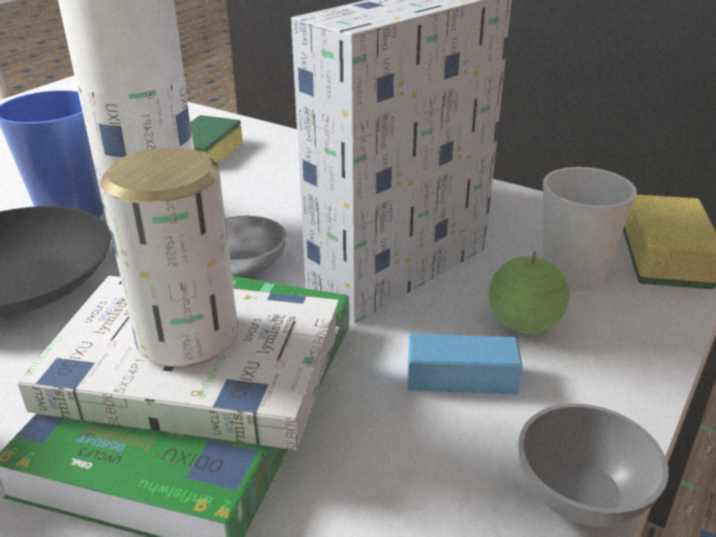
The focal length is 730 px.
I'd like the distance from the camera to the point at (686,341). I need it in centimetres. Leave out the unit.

56.3

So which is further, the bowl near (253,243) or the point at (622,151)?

point at (622,151)

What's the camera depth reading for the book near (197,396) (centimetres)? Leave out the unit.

43.3

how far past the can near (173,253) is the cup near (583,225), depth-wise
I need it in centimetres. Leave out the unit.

17.1

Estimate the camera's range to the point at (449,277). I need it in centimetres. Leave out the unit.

64.0

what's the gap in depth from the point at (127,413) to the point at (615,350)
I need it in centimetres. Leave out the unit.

11.3

